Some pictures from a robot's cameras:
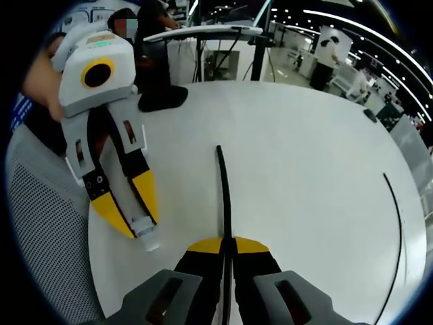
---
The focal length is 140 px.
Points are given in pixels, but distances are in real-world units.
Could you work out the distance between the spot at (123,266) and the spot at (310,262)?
19.5 centimeters
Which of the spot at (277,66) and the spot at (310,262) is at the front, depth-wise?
the spot at (310,262)
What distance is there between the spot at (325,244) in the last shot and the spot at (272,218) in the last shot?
7.7 centimeters
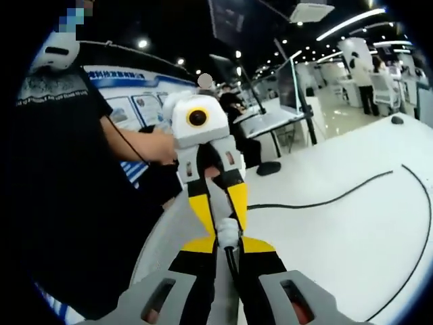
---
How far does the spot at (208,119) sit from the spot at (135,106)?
174.1 centimeters
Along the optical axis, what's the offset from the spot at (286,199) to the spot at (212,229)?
-24.2 centimeters
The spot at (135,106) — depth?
138.1 centimeters
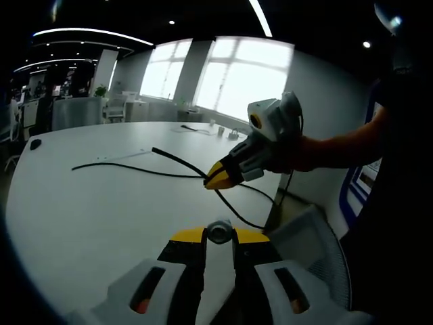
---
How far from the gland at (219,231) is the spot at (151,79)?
495.3 centimeters
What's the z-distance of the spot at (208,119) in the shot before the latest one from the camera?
17.3 centimeters
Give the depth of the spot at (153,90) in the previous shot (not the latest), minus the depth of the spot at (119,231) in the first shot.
163.8 centimeters
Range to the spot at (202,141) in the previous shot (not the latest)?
19.7 centimeters
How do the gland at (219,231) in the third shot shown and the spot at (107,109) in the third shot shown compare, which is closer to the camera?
the gland at (219,231) in the third shot shown
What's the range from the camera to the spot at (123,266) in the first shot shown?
9.2 centimeters
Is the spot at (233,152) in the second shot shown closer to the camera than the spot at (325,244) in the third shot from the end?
nope
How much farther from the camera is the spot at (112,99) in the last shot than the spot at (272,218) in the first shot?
229.1 centimeters
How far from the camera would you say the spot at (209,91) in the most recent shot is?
288.0 centimeters
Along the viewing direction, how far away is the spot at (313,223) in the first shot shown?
13.2 centimeters
